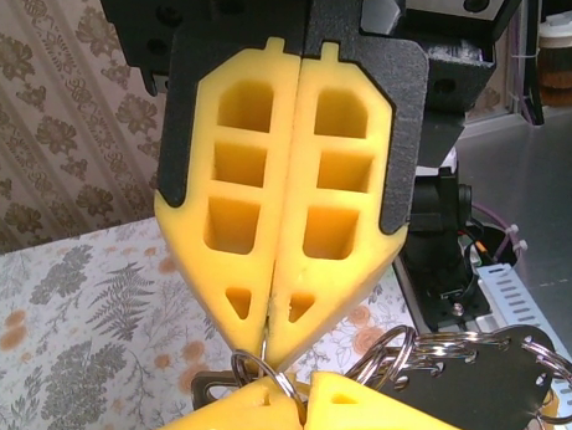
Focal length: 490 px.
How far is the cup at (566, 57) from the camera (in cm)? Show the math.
Real span ~ 14.1 cm
Edge pixels: (563, 104), (571, 11)
Span in the image = sqrt((571 - 563)**2 + (104 - 11)**2) = 93 px
Depth = focal length * real span / span in the image = 490 * 14.1 / 93 = 74.3 cm
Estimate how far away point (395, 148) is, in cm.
9.8
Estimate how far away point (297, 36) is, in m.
0.10
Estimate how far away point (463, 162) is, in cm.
75.3
